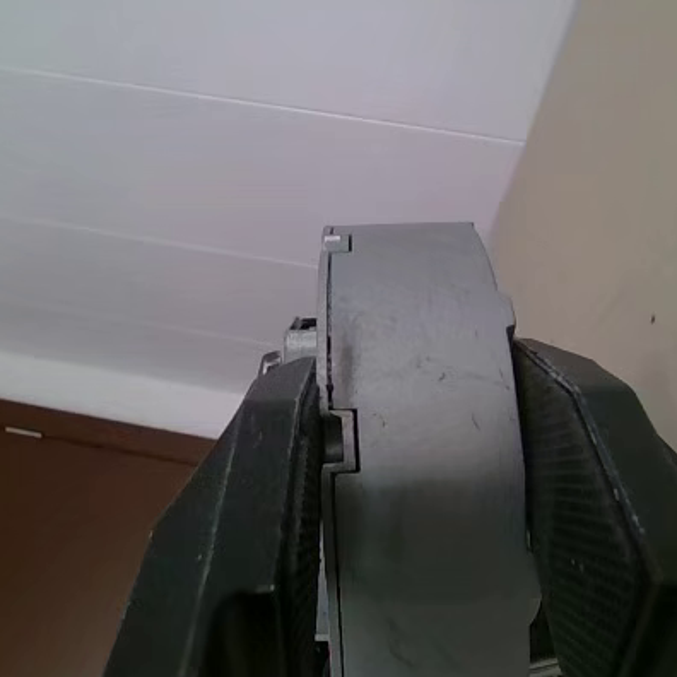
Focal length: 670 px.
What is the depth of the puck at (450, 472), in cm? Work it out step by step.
Physical size ≈ 2.4 cm
Edge pixels: (333, 477), (524, 470)
Size in the image = √((524 - 333)² + (477 - 470)²) = 191 px
Depth = focal length · physical size / size in the image = 670 · 2.4 / 191 = 8.4 cm
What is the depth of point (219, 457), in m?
0.071
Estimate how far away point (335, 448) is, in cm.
8.5
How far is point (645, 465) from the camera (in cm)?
6.6
